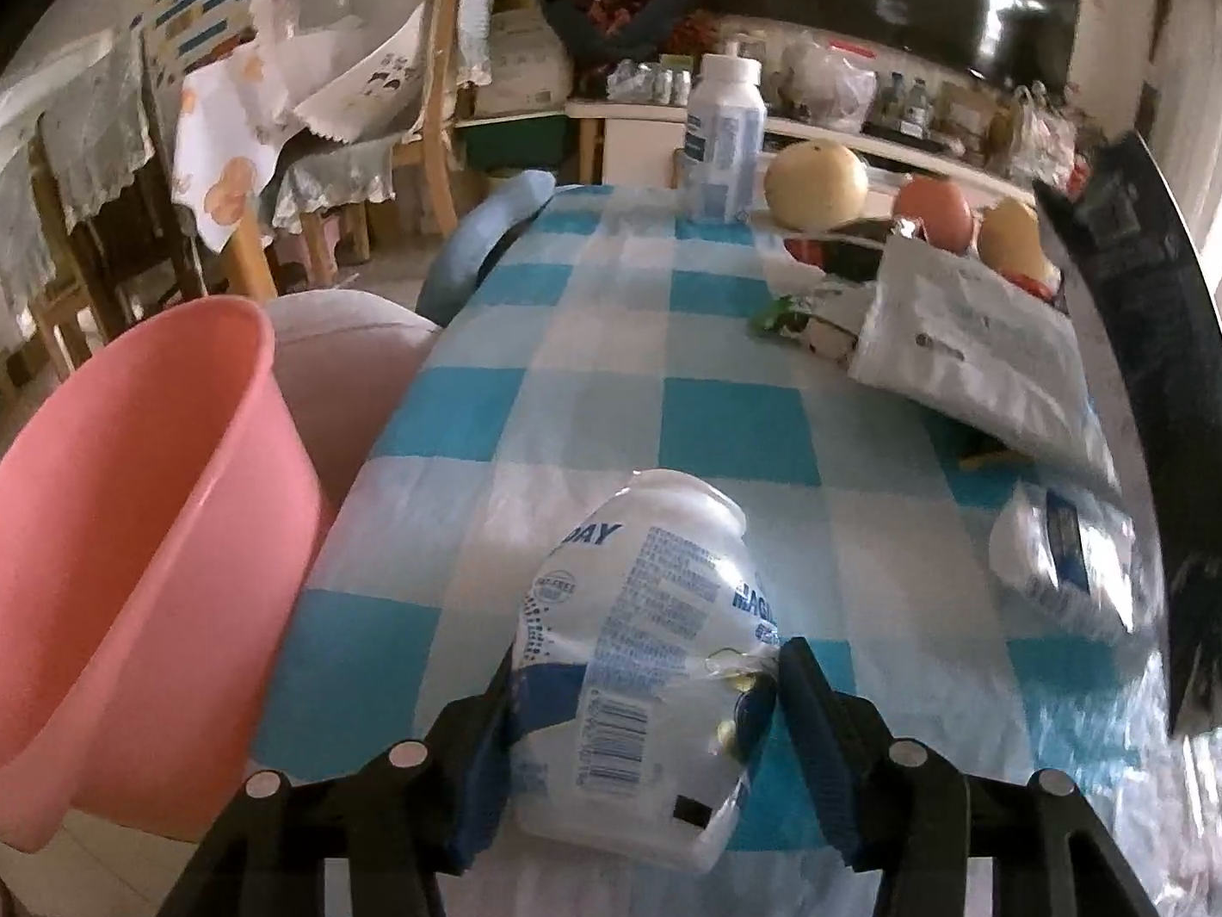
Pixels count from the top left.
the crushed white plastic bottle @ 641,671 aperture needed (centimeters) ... 4.7
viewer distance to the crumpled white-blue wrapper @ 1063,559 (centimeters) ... 13.3
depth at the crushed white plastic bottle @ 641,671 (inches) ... 3.7
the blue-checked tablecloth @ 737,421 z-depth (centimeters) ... 19.2
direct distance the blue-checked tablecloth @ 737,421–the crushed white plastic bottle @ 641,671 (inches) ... 4.7
